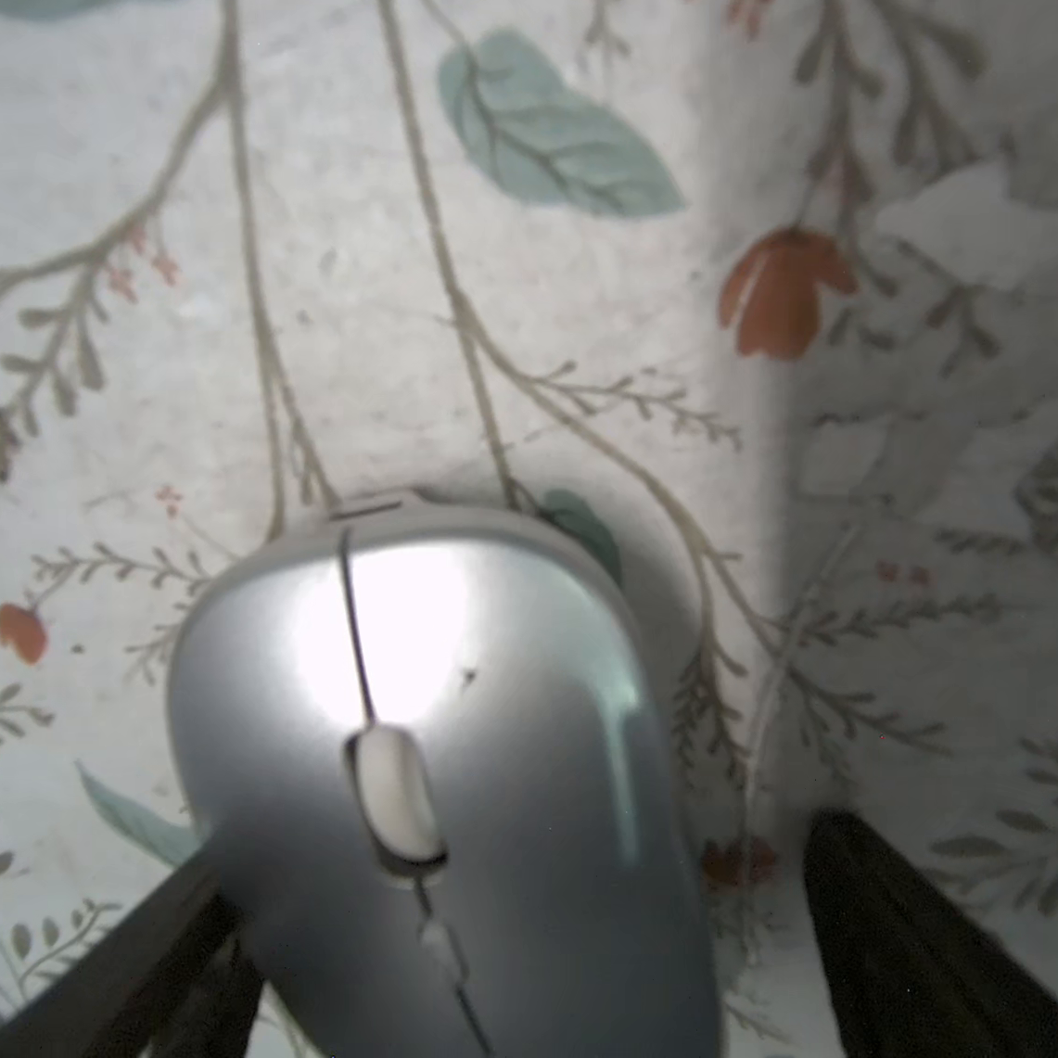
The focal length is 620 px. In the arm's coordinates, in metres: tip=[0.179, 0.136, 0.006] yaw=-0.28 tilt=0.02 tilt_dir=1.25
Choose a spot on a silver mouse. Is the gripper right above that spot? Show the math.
Silver mouse: at (387, 866)
Where the gripper would land: (558, 847)
Offset right in the picture ≈ -0.020 m
Offset up in the picture ≈ 0.019 m, after correcting for the viewing angle (in raw pixels, the point is below the landing spot)
Picture right, in the arm's axes = (cos(yaw), sin(yaw)) = (cos(-0.28), sin(-0.28)) = (0.961, -0.276)
Picture up, in the arm's axes = (-sin(yaw), cos(yaw)) = (0.276, 0.961)
Move = offset right × picture right + offset up × picture up = -0.020 × (0.961, -0.276) + 0.019 × (0.276, 0.961) = (-0.014, 0.024) m
New position = tip + move = (0.179, 0.136) + (-0.014, 0.024) = (0.165, 0.160) m
Length of the move = √((-0.014)² + 0.024²) = 0.028 m
Lined up (within 0.02 m)? 0.028 ≥ 0.02, so no
